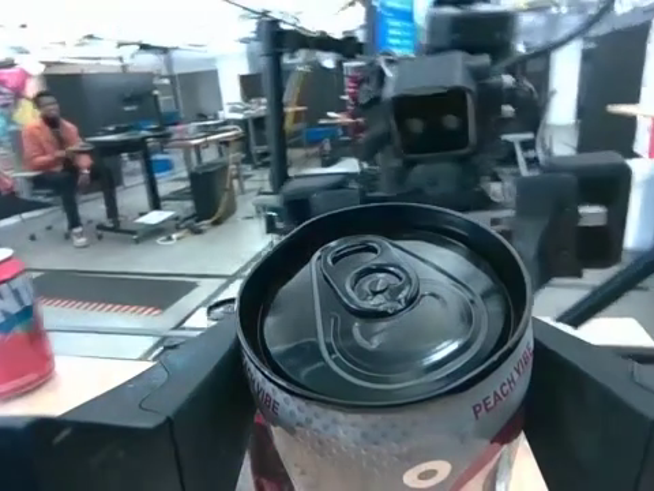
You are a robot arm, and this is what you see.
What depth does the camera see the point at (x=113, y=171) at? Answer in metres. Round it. 4.6
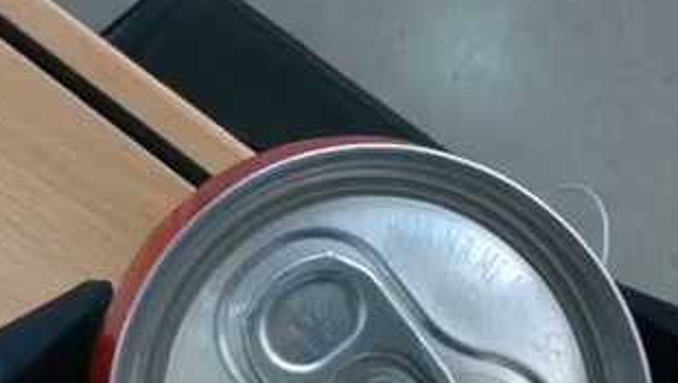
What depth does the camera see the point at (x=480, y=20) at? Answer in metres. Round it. 1.3
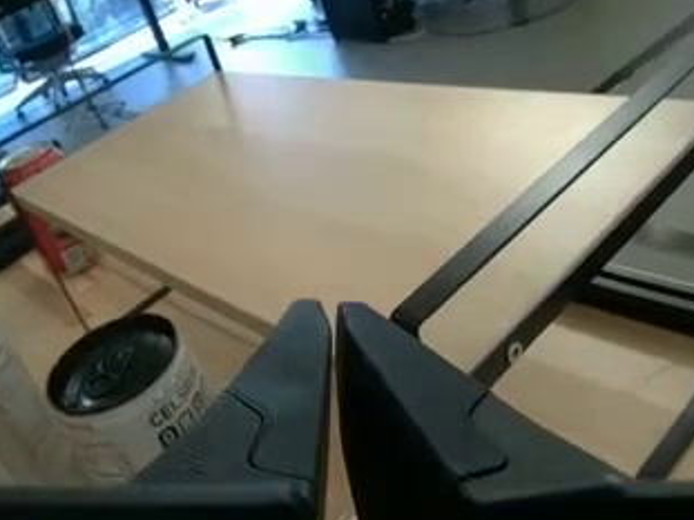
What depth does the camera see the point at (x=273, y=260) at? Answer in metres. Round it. 0.3
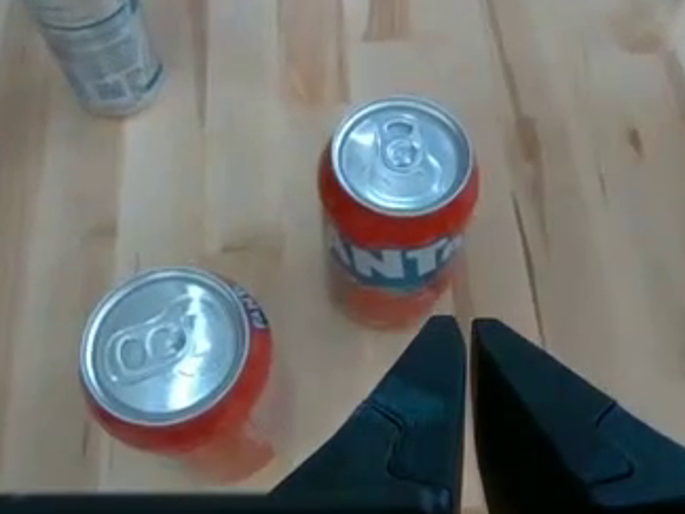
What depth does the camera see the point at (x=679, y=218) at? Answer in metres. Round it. 0.4
